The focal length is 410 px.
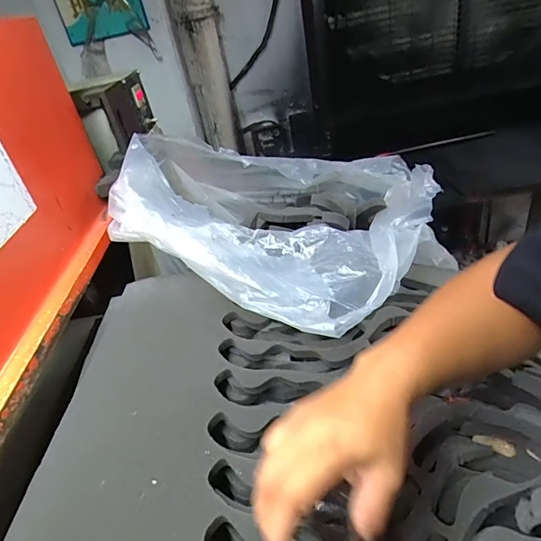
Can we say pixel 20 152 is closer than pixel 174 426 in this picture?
No

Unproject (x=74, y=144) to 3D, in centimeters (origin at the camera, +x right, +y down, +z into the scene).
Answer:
(-33.9, -21.8, 71.6)

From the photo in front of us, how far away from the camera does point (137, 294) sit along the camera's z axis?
0.657 metres

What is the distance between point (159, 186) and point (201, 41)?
0.939 m

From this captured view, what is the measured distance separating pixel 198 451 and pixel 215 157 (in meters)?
0.570

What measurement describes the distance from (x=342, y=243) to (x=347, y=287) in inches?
3.25

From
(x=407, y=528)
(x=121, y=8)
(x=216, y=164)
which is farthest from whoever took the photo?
(x=121, y=8)

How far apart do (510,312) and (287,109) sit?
149.2 centimetres

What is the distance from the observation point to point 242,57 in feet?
5.000

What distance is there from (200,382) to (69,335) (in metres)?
0.309

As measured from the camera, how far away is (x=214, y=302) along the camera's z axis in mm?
620

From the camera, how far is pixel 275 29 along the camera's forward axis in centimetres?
144.5

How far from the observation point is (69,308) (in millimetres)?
559

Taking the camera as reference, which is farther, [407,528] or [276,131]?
[276,131]

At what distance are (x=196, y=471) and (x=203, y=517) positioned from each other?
4.4 centimetres

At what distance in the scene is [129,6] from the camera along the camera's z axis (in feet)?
4.186

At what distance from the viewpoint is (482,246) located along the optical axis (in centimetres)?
191.6

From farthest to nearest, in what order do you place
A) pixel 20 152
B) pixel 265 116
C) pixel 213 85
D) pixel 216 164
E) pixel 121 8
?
1. pixel 265 116
2. pixel 213 85
3. pixel 121 8
4. pixel 216 164
5. pixel 20 152

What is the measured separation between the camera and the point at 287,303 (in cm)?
52.1

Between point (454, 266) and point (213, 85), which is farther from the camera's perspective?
point (213, 85)

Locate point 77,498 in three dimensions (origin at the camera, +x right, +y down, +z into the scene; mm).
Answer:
(-183, 216, 391)

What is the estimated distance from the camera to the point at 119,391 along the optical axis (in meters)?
0.503

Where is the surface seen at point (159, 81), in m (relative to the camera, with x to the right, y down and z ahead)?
(-0.384, -0.652, 1.426)
